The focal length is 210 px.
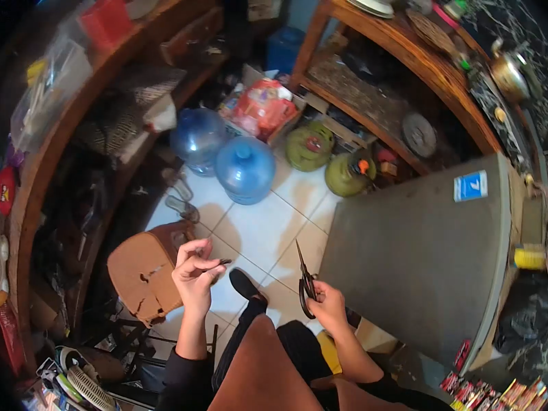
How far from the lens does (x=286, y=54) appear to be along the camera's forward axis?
1.173 m

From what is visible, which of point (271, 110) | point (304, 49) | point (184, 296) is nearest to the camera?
point (184, 296)

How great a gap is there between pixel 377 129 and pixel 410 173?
727 millimetres

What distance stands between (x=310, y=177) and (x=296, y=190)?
0.397 feet

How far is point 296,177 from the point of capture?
1.312 m

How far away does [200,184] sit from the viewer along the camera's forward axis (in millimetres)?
2349

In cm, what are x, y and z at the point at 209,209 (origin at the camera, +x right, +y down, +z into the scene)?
(-38.0, 1.9, 120.2)

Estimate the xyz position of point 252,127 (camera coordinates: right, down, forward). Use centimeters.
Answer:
(-10.3, -36.4, 93.1)

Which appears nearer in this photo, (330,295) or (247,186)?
(330,295)

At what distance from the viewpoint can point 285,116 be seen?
1.023 m

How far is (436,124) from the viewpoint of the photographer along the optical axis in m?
0.847

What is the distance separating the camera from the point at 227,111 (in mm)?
1146

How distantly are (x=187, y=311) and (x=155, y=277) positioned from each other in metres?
0.438

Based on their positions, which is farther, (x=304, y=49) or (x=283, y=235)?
(x=283, y=235)

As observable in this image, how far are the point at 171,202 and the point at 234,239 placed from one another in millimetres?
443

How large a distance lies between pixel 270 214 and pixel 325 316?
1.206 m

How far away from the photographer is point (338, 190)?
45.95 inches

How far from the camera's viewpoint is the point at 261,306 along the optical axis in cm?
105.6

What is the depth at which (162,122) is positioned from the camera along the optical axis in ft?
2.281

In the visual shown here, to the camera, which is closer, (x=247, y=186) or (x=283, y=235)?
(x=247, y=186)

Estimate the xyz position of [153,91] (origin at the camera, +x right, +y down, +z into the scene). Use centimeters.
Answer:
(-52.5, -49.1, 69.8)

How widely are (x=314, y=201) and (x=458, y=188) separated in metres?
0.935

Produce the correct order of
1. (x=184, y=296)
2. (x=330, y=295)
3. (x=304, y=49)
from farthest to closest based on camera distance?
(x=304, y=49), (x=330, y=295), (x=184, y=296)
